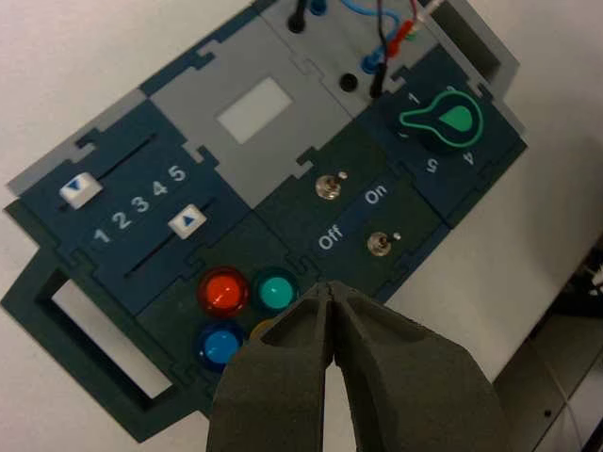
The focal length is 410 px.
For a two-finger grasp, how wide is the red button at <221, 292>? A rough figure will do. 3 cm
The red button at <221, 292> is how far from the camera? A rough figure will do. 25 cm
